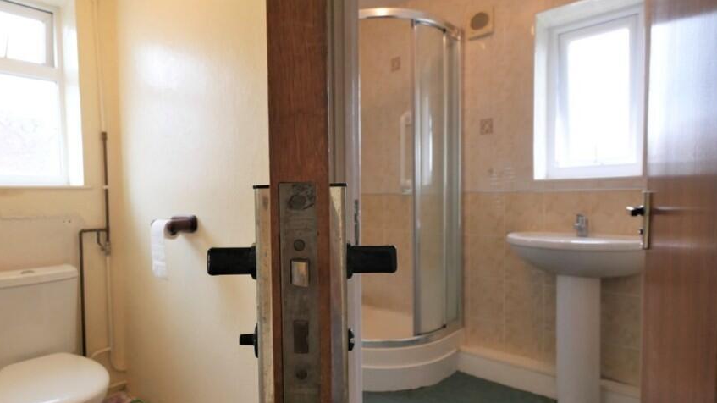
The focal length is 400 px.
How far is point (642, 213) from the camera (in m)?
1.081
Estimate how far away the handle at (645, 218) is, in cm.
110.8
